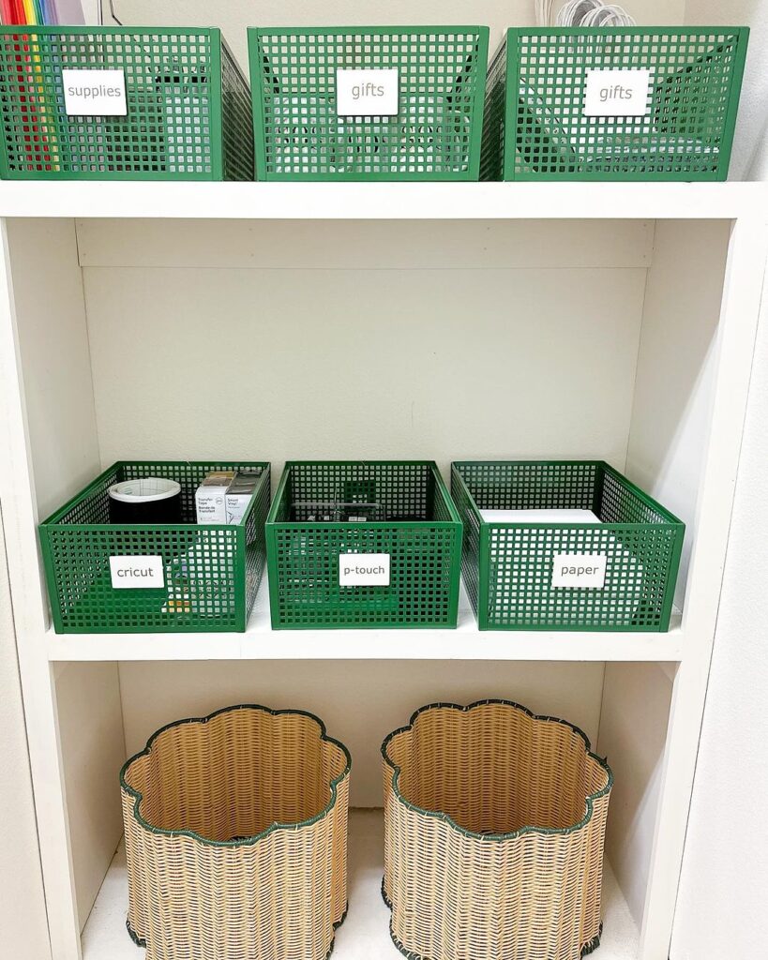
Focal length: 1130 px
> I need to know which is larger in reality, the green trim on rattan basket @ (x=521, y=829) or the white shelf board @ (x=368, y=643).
the white shelf board
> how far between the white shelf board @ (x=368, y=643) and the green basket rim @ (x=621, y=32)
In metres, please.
0.81 meters
